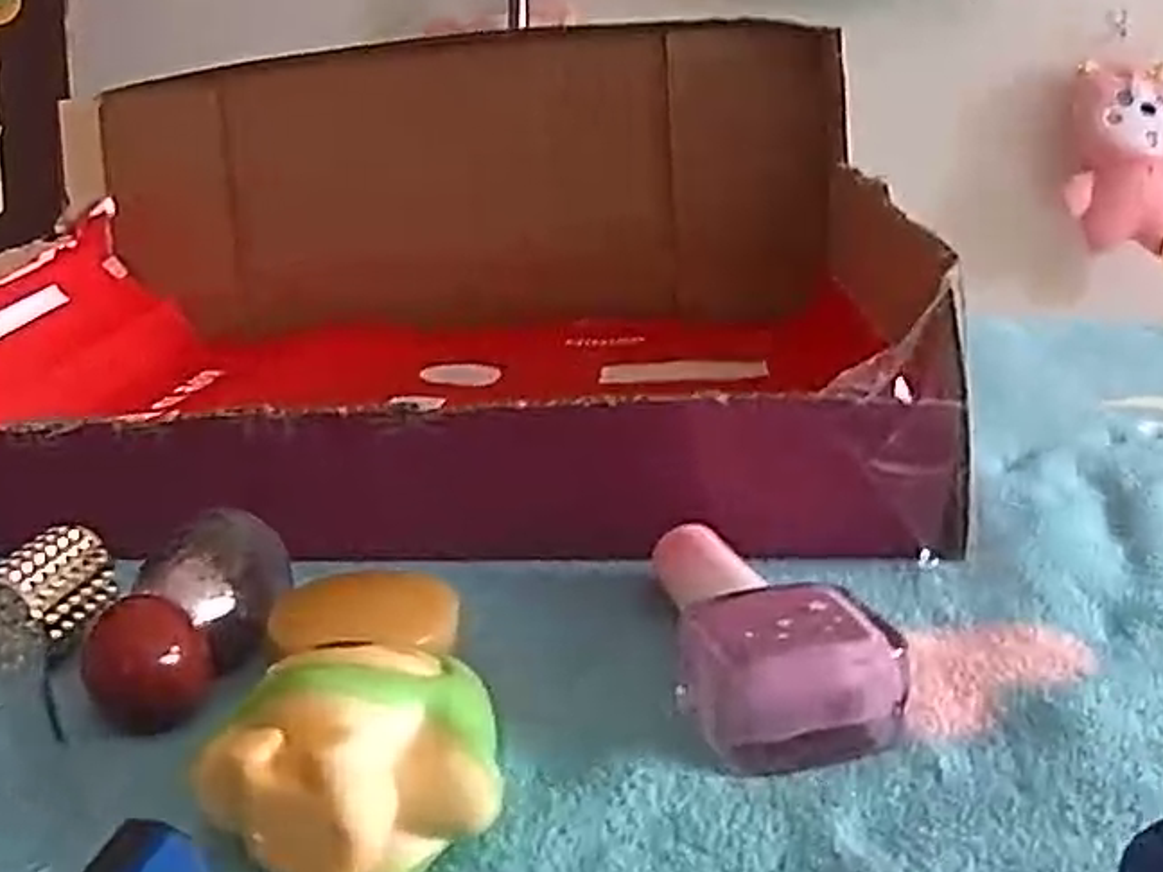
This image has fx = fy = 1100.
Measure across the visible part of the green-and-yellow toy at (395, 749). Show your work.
True span ≈ 3.8 cm
Opposite edges: (261, 678), (500, 806)
Apparent span = √((500 - 261)² + (806 - 678)²) = 271 px
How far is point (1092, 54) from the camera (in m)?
1.19
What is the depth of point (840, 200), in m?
0.43
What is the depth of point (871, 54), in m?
1.23
